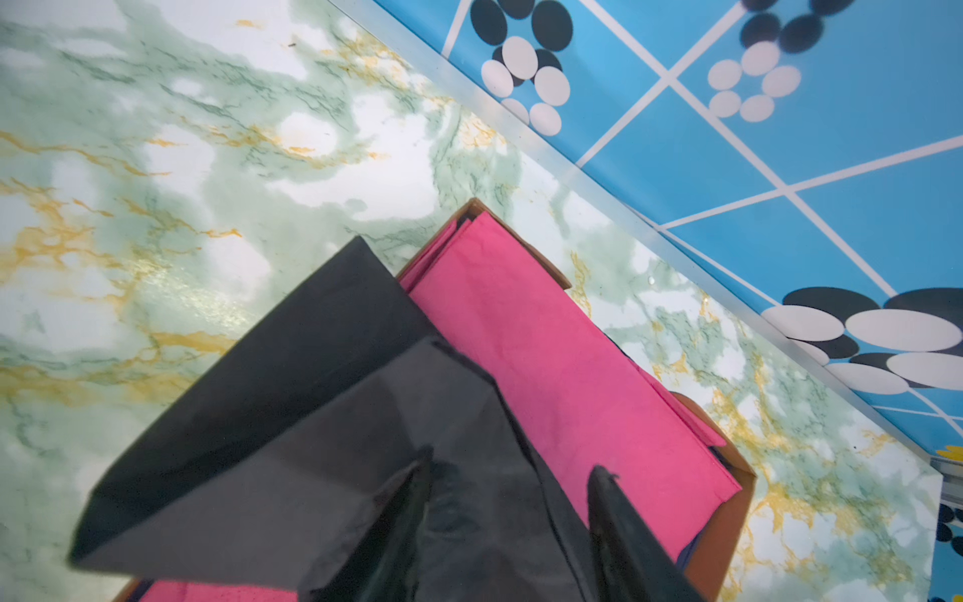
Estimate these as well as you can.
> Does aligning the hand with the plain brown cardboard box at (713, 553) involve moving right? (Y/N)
Y
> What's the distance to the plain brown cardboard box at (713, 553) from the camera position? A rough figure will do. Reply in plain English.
18 centimeters.
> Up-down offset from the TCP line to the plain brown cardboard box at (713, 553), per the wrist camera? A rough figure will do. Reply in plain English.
Go 11 centimeters down.
